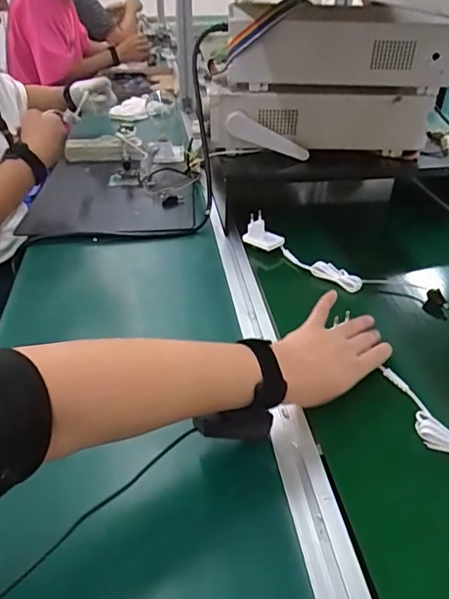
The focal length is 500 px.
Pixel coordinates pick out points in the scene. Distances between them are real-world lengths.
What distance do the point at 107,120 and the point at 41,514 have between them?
1042 millimetres

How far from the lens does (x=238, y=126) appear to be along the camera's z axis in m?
0.832

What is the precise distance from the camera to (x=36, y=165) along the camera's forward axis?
79.5 cm

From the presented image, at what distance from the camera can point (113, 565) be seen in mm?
397

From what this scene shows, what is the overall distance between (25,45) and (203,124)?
151.8cm

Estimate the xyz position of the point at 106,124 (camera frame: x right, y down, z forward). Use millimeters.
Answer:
(-291, -432, 1242)

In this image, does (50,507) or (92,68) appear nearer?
(50,507)

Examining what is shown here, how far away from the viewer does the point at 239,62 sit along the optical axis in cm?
79.4

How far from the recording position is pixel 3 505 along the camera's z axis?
0.396 m

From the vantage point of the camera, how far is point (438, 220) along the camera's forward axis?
119.5 cm

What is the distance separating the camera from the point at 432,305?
681 millimetres

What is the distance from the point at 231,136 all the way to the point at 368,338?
0.457 meters

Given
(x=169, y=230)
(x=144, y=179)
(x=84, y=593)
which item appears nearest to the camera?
(x=84, y=593)

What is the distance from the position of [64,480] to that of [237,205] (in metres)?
0.892

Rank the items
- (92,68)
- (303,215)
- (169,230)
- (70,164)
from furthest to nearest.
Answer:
(92,68) → (303,215) → (70,164) → (169,230)

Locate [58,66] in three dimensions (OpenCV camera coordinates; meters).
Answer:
(-0.679, -0.953, 2.053)

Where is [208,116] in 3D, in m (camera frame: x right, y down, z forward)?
(-0.027, -0.305, 0.834)

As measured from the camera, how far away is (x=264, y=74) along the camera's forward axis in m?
0.793

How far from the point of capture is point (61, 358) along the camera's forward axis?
339 millimetres

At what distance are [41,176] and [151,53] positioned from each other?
167.9 cm

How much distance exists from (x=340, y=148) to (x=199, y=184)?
0.267 meters

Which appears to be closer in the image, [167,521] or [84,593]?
[84,593]
